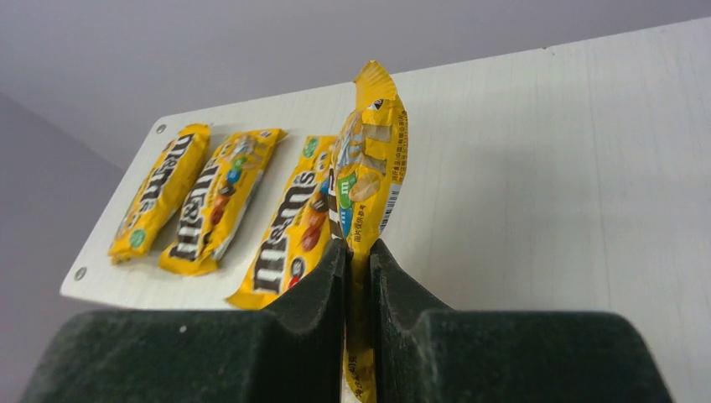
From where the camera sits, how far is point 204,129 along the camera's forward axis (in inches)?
11.98

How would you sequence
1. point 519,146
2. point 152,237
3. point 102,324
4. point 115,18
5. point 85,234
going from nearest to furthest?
point 102,324 < point 519,146 < point 152,237 < point 115,18 < point 85,234

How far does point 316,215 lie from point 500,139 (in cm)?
11.4

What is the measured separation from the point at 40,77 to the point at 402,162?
0.718 m

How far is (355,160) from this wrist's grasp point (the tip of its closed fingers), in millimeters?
41

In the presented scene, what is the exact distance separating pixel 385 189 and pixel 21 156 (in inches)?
33.83

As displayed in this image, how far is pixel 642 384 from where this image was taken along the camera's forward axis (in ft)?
0.100

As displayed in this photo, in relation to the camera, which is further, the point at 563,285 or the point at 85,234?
the point at 85,234

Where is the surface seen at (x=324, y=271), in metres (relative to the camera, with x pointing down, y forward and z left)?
(0.018, 0.105, 0.011)

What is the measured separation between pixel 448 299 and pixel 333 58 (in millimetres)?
287

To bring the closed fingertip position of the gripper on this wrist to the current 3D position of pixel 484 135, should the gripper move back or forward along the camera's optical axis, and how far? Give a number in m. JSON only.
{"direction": "forward", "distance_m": 0.065}

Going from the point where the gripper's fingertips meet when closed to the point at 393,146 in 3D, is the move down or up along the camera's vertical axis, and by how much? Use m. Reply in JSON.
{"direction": "up", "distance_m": 0.036}

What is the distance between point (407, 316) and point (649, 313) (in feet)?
0.419

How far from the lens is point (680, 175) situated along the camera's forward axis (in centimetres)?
16.2

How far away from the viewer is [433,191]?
210 millimetres

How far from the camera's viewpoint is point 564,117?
200 mm

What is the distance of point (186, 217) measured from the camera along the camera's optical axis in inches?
10.07

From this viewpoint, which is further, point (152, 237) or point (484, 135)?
point (152, 237)

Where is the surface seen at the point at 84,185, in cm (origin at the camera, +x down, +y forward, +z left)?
(-4.6, 77.0, 59.5)

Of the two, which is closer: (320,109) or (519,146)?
(519,146)

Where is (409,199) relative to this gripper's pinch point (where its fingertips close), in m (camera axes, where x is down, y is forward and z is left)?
(-0.020, 0.064, -0.029)

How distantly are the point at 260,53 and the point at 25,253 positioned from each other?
2.162 feet

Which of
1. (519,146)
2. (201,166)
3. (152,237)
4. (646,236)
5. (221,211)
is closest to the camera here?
(646,236)

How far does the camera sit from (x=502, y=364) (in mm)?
32

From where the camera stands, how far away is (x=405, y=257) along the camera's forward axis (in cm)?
19.7

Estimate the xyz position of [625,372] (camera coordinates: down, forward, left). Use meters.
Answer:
(0.014, 0.031, -0.023)

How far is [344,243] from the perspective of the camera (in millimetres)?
125
